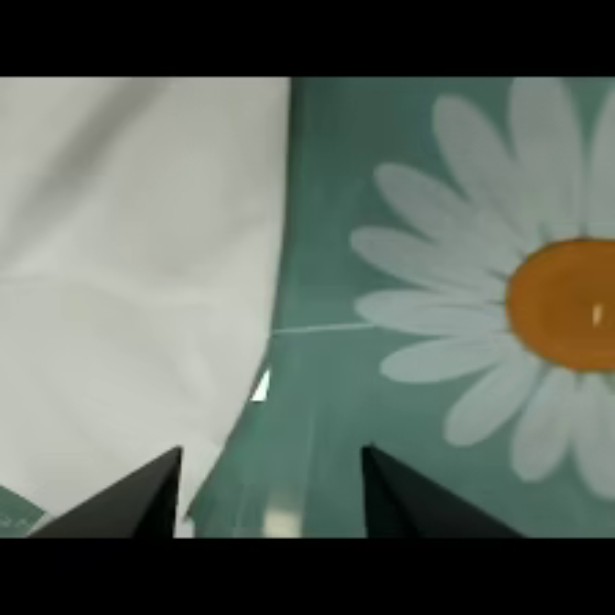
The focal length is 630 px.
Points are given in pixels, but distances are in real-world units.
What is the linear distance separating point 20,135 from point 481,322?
0.507 feet

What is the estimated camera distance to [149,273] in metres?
0.215

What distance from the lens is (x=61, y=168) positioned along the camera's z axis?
204mm

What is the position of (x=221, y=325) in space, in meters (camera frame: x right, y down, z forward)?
(-0.016, -0.006, 0.215)

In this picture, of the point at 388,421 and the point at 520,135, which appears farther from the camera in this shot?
the point at 388,421

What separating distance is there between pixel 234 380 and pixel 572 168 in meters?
0.128

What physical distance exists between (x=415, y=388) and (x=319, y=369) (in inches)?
1.26

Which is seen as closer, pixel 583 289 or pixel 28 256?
pixel 583 289

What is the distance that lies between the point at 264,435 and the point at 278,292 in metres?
0.065

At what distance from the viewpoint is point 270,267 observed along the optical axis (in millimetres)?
193

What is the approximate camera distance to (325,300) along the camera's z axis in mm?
193

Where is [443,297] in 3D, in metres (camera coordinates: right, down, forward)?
(0.049, -0.013, 0.176)

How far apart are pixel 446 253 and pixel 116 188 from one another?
0.104m

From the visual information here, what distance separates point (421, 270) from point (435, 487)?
2.31 inches

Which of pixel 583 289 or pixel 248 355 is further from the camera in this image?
pixel 248 355

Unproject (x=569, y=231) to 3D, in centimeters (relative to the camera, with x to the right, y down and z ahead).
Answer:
(7.3, -2.7, 15.3)

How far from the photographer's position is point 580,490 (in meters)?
0.192

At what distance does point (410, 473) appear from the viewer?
170 mm

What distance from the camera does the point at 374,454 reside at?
18.7 cm

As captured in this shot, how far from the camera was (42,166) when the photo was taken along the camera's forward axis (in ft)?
0.676

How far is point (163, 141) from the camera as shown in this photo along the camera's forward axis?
0.183 metres
